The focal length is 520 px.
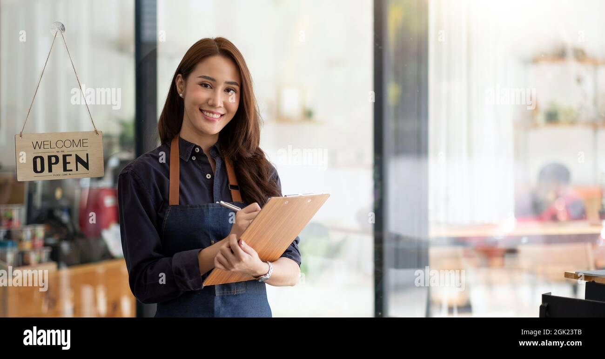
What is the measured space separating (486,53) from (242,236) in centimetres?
217

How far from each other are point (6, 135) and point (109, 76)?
24.1 inches

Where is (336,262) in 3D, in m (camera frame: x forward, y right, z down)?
(2.79, 0.18, 0.44)

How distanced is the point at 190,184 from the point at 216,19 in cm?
153

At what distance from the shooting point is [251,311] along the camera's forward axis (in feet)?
4.84

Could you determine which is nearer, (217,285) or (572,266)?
(217,285)

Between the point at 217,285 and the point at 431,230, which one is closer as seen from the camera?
the point at 217,285

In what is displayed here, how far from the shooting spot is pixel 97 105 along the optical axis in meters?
2.71

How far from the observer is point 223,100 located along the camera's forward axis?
1.45 metres

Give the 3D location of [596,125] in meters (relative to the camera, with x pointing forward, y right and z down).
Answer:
(2.91, 1.64, -0.30)

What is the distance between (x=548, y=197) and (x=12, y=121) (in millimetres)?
2898

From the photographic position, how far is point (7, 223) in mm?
2686

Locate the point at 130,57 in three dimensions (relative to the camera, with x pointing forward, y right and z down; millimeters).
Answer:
(2721, -898, -638)

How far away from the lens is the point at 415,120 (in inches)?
112

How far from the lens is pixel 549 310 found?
4.53 feet

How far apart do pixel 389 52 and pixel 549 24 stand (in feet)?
2.96

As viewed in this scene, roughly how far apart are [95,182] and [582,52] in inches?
108

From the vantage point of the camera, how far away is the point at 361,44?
9.17 ft

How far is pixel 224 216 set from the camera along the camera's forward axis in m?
1.46

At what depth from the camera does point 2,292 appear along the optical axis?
2.64 meters
